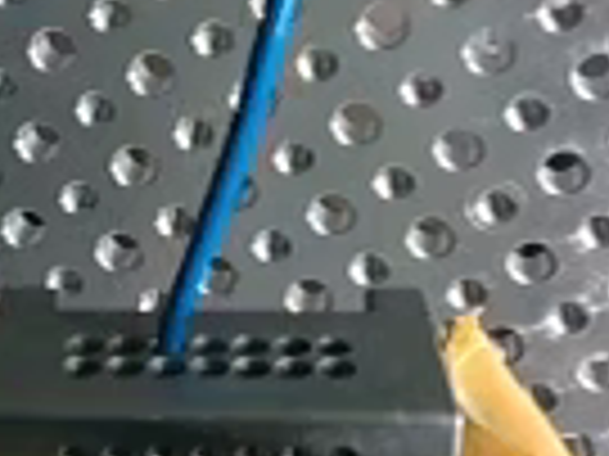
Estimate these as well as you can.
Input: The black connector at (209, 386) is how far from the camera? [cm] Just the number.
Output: 11.7
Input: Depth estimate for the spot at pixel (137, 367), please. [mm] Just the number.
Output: 120
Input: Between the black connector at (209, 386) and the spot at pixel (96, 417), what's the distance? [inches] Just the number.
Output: 0.4
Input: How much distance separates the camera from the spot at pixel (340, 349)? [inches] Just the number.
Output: 4.9
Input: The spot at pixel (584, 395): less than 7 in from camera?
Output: Nope
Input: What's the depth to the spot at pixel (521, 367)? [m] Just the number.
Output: 0.283
